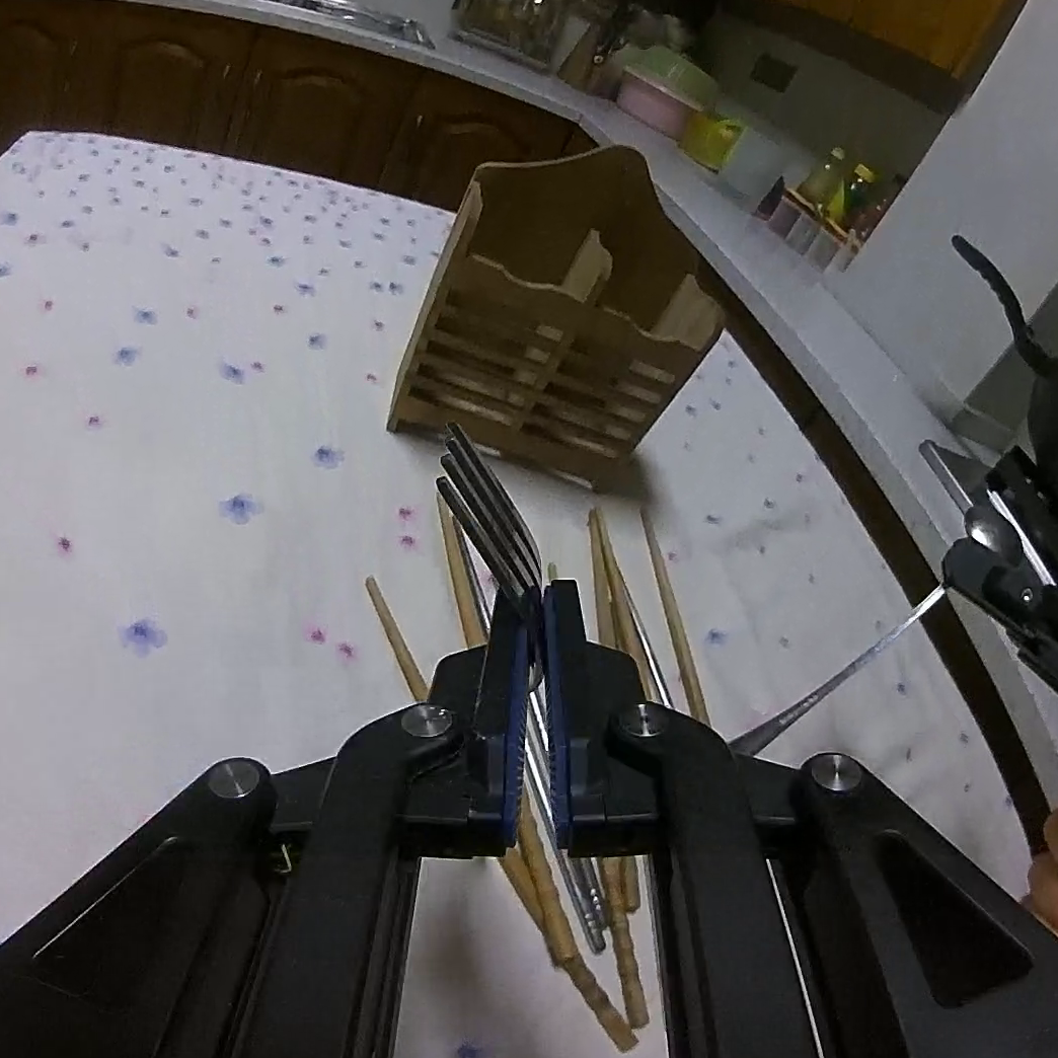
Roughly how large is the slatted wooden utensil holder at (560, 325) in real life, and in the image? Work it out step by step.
Real size ≈ 18.7 cm
Edges: (523, 460), (627, 148)
Apparent size = √((627 − 523)² + (460 − 148)²) = 329 px
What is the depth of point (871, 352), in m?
0.81
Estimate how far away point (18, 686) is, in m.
0.16
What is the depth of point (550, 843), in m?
0.21
